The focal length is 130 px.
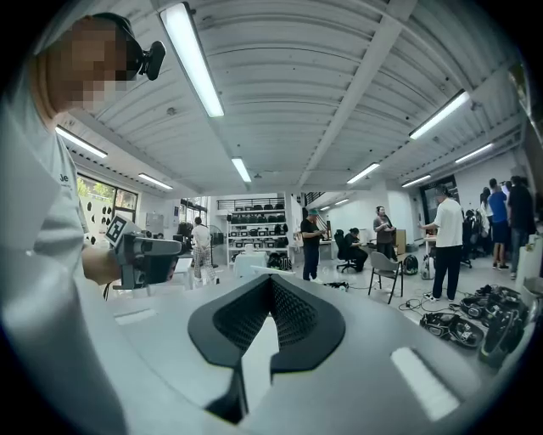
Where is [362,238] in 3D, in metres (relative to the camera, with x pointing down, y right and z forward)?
(1.079, 3.820, 4.673)

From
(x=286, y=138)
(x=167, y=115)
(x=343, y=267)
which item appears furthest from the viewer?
(x=343, y=267)

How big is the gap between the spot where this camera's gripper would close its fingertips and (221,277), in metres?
3.816

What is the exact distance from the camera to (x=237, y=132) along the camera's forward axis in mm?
2013

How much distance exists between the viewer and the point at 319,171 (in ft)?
10.903

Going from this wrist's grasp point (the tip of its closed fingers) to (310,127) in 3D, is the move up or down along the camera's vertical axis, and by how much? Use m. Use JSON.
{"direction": "up", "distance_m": 1.543}

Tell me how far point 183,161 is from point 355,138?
394.5 cm

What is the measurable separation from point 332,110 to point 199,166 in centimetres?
327.2

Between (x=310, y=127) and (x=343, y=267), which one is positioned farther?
(x=343, y=267)

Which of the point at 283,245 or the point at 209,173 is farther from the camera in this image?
the point at 283,245

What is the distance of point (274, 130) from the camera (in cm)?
203.4

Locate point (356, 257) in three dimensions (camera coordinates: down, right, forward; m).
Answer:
(1.124, 2.154, 2.806)

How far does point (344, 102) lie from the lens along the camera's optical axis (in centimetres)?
129.7

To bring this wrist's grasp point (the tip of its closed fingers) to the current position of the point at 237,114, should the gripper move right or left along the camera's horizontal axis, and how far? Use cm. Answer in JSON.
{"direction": "left", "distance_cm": 50.3}

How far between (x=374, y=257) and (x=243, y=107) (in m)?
2.952

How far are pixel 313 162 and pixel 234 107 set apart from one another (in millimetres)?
2126

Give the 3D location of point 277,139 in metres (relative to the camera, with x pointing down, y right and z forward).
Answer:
(-1.419, 0.103, 2.300)

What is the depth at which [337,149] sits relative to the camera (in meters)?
2.570

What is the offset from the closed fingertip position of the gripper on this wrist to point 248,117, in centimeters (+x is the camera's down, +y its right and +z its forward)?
(-153.3, -36.0, 160.9)

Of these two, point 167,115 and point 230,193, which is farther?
point 230,193

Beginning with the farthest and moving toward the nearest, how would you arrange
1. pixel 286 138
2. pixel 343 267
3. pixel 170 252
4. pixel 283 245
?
pixel 283 245 → pixel 343 267 → pixel 286 138 → pixel 170 252

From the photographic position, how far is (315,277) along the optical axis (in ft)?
7.934

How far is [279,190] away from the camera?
4735mm

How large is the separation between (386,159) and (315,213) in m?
2.648

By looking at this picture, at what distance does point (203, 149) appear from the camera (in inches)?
93.47

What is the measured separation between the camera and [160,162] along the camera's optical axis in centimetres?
254.5

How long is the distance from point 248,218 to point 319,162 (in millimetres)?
2822
